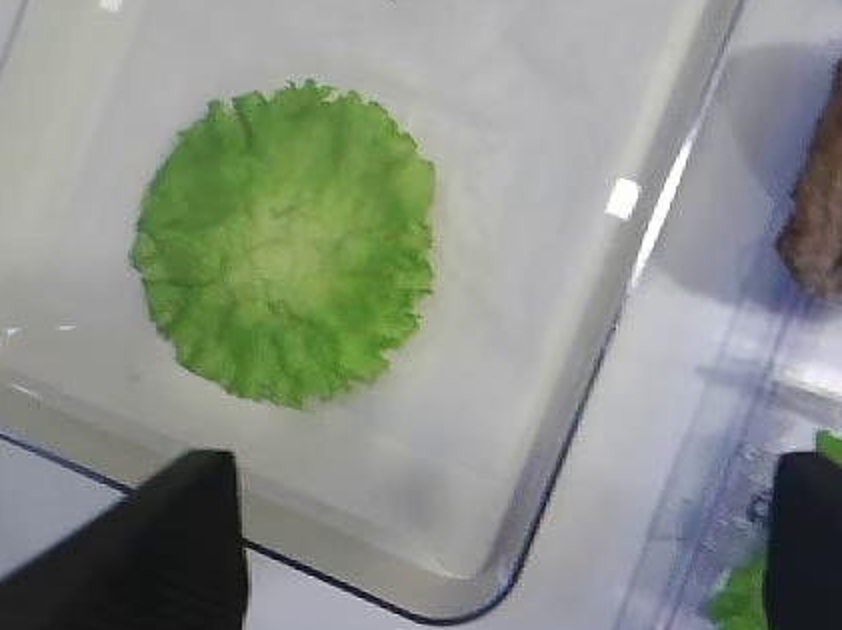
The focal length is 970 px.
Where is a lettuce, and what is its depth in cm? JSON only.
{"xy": [283, 239], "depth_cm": 35.1}
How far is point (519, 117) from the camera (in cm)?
35.5
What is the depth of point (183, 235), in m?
0.358
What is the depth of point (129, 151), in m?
0.381
